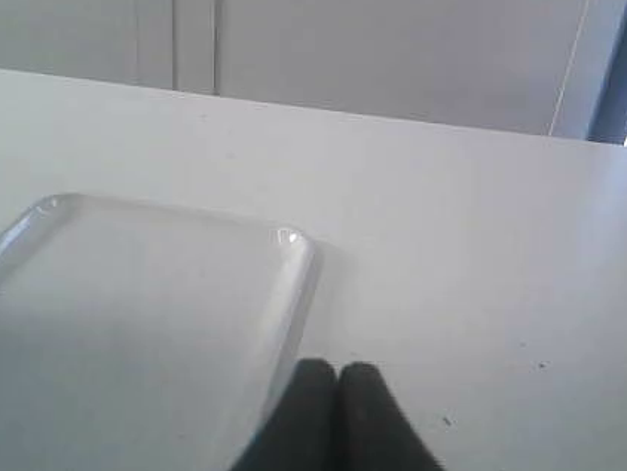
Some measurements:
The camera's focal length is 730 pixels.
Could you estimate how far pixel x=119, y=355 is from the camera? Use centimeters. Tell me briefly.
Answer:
Looks like 38.8 centimetres.
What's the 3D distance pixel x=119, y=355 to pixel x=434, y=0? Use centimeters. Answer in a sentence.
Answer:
I'd say 68.7 centimetres.
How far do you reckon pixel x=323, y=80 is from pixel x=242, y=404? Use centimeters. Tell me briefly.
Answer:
Roughly 68.7 centimetres.
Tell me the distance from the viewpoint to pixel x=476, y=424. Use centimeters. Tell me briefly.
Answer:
About 36.0 centimetres.
